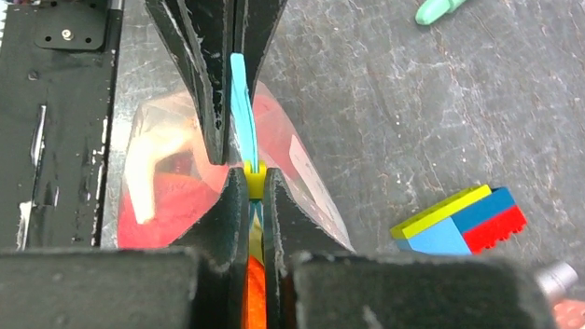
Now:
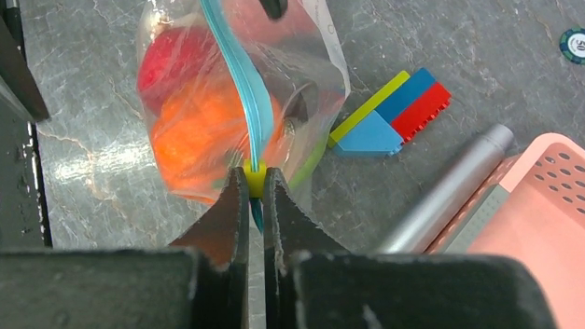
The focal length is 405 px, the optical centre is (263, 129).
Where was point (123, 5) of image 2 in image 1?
hidden
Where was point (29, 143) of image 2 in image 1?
[100, 151]
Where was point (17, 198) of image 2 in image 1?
[75, 204]
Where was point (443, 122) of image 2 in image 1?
[508, 243]
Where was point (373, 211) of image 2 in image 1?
hidden
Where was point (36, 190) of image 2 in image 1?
[96, 200]
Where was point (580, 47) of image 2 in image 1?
out of view
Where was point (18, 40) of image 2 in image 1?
[113, 43]
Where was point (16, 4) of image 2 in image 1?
[121, 6]
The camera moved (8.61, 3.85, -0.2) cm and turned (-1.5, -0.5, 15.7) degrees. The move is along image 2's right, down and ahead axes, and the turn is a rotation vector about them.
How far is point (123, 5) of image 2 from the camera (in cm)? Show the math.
Match in image 1: hidden, so can't triangulate
Depth ~ 42.9 cm
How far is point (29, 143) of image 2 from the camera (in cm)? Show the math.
Match in image 1: (100, 151)
Lens distortion: small
With the camera's turn undone = (100, 151) rotated by (1.5, 0.5, -15.7) degrees = (115, 183)
Shift in x = 115 - 29 = 86 px
Pixels from centre = 115 - 263 = -148 px
Depth = (focal length * move right - pixels from centre * move ahead) / shift = (405 * 8.61 - (-148) * (-0.2)) / 86 = (3487.05 - 29.6) / 86 = 3457.45 / 86 = 40.2 cm
